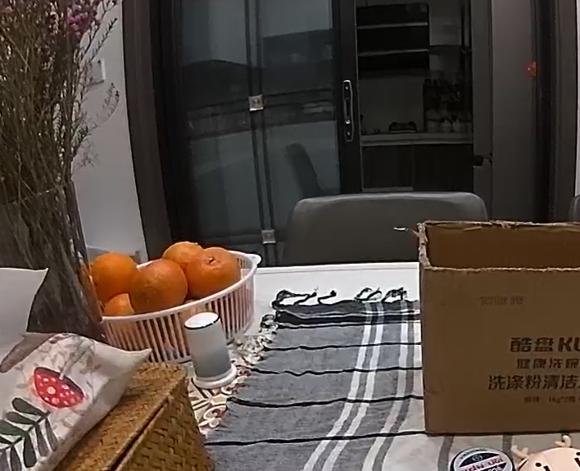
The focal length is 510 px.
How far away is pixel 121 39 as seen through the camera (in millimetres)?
1770

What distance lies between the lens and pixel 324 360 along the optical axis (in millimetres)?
552

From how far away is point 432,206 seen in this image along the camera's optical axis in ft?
2.875

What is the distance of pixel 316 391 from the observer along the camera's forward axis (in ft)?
1.602

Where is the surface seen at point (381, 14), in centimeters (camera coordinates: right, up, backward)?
(57.3, 168.2, -349.5)

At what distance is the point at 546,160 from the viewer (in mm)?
1598

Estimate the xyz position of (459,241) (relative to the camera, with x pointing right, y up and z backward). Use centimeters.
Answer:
(16.5, -0.3, -47.6)

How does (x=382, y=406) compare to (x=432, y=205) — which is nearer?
(x=382, y=406)

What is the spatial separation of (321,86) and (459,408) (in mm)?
1531

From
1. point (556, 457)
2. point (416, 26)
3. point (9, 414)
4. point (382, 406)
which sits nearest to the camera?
point (9, 414)

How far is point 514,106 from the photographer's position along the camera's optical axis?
1702 mm

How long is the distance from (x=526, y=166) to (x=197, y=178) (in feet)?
4.104

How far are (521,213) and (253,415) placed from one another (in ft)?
5.323

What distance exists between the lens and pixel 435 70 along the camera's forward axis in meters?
3.584

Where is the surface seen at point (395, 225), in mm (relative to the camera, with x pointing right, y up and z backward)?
(187, 19, -892)

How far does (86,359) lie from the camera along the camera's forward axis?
0.321 m

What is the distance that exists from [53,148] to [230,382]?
314mm

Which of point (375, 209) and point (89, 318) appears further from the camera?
point (375, 209)

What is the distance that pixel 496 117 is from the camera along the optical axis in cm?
173.4

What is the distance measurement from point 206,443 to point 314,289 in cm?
38.4

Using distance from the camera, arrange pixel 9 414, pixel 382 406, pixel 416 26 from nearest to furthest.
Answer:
pixel 9 414 → pixel 382 406 → pixel 416 26

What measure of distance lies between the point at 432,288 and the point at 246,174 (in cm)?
160.1

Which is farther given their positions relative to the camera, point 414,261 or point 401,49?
point 401,49
